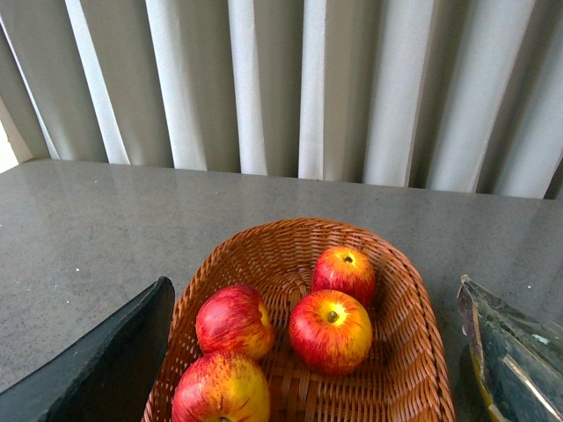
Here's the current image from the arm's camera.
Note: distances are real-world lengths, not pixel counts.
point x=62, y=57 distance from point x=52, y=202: 286 mm
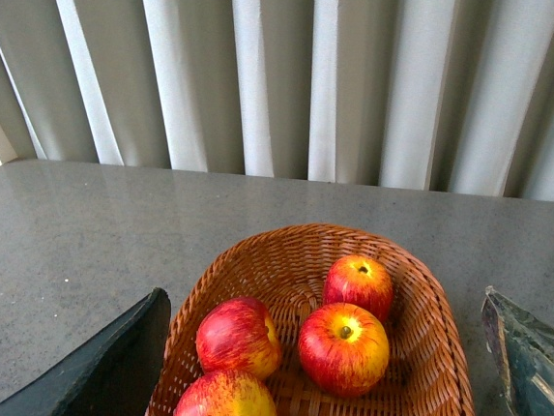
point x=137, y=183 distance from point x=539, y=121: 700 mm
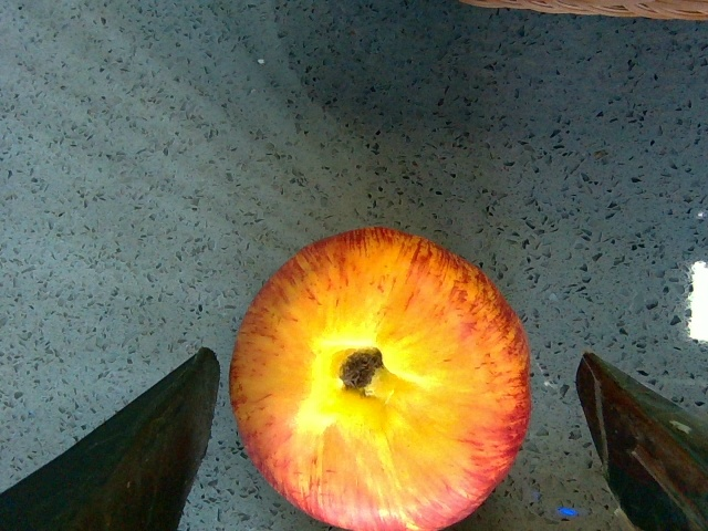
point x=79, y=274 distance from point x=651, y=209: 202 mm
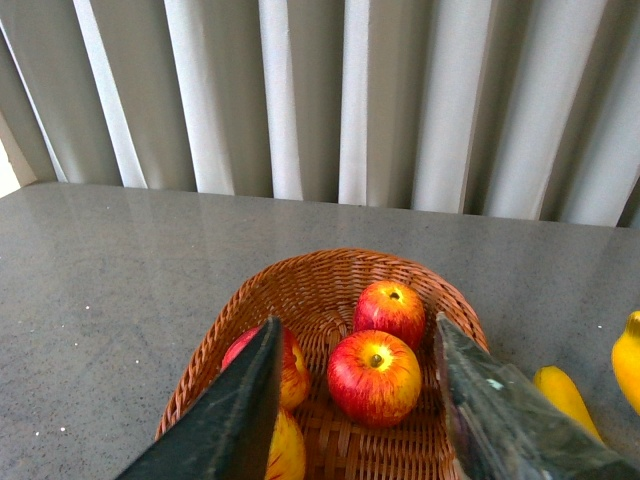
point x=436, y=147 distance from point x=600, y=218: 294 mm
